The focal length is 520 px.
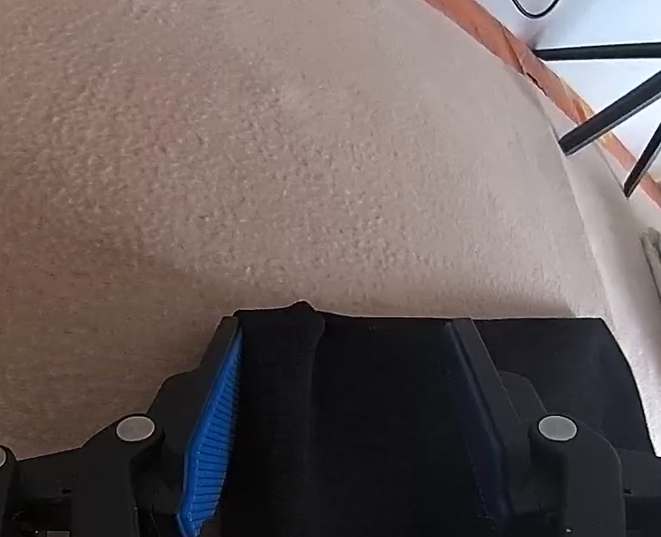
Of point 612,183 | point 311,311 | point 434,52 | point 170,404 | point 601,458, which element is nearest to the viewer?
point 601,458

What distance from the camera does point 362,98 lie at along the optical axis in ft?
0.686

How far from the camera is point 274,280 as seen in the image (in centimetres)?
14.3

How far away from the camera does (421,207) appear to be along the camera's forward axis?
20.4cm

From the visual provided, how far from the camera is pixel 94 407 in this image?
97 millimetres

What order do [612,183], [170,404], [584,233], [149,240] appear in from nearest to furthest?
[170,404] → [149,240] → [584,233] → [612,183]

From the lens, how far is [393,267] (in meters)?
0.179

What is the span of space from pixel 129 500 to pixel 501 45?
0.435 meters

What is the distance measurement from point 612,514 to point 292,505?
0.075m

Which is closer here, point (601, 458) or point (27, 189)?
point (601, 458)

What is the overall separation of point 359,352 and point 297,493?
46mm

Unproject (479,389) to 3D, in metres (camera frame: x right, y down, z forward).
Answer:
(0.027, 0.023, 0.090)

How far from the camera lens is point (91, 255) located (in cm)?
10.9

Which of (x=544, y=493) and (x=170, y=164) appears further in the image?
(x=170, y=164)

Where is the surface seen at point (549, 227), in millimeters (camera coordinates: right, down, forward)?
(130, -22, 284)

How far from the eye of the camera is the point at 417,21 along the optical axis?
0.284 m

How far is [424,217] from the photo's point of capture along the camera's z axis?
203 mm

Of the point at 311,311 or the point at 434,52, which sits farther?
the point at 434,52

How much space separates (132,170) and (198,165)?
0.022m

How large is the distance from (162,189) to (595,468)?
116 mm

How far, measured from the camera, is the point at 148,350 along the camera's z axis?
0.110 meters

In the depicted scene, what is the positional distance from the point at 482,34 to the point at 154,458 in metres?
0.395

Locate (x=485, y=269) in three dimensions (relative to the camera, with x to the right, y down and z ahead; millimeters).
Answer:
(68, 1, 219)
